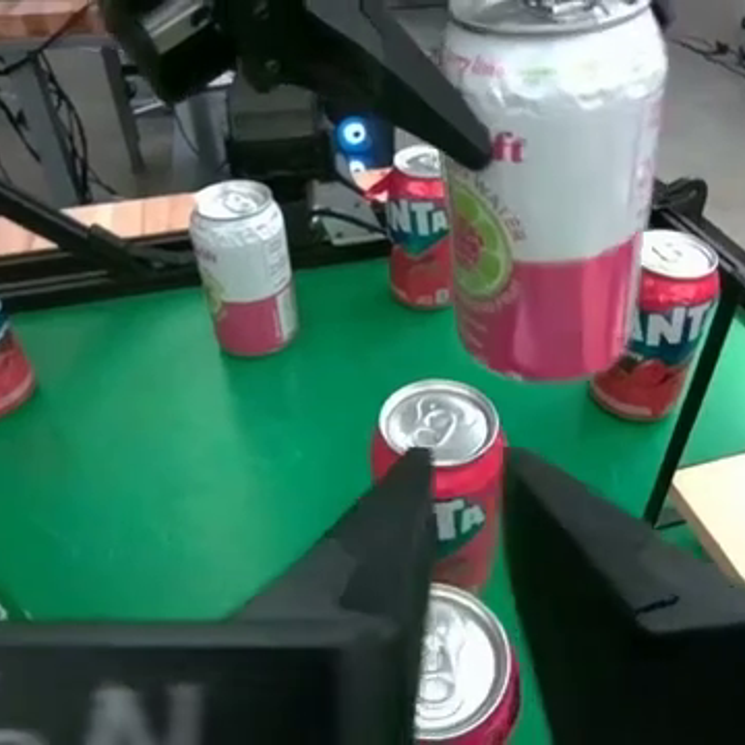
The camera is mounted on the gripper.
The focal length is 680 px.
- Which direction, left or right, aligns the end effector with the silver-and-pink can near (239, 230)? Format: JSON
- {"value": "left"}
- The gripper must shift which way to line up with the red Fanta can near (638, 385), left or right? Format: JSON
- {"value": "right"}
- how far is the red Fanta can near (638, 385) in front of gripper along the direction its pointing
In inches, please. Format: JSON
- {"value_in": 12.7}
